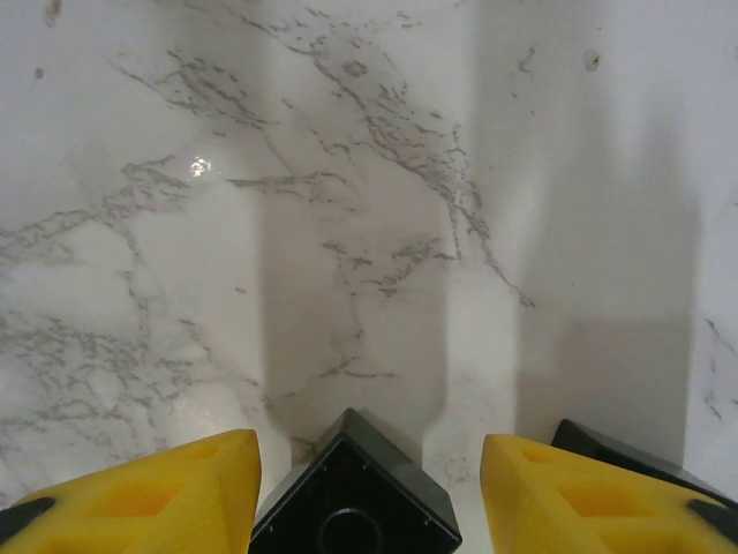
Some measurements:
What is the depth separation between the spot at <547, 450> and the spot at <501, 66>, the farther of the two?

2.9 cm

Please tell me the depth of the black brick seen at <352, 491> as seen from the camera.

8.7 cm

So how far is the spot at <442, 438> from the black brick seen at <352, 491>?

3.1 cm

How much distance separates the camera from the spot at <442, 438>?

11.0 cm

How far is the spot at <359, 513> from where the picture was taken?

8.7 cm

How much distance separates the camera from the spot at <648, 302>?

10.8 cm

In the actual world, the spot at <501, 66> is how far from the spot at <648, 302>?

6.7 cm

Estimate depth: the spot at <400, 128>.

11.1 cm

